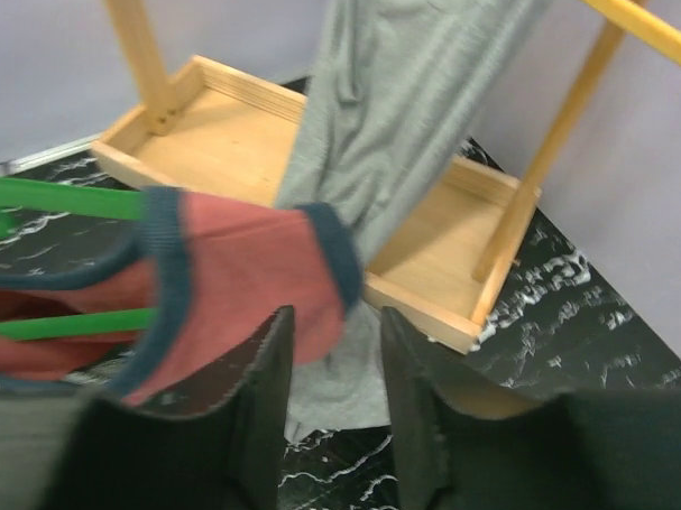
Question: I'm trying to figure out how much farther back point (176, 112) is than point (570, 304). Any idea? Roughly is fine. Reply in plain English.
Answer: The depth of point (176, 112) minus the depth of point (570, 304) comes out to 15 centimeters.

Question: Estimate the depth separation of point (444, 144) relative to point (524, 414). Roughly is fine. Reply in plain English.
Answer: How much farther point (444, 144) is than point (524, 414) from the camera: 31 centimeters.

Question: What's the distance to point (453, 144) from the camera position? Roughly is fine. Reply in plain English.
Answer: Measured from the camera, point (453, 144) is 35 centimeters away.

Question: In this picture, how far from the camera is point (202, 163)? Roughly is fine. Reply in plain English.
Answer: In this image, the depth of point (202, 163) is roughly 65 centimeters.

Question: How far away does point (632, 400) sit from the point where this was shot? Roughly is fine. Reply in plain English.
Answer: The estimated depth of point (632, 400) from the camera is 3 centimeters.

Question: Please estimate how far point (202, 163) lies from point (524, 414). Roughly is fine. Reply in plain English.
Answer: The direct distance between point (202, 163) and point (524, 414) works out to 66 centimeters.

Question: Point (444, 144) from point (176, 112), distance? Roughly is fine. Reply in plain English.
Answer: Going straight from point (444, 144) to point (176, 112) covers 49 centimeters.

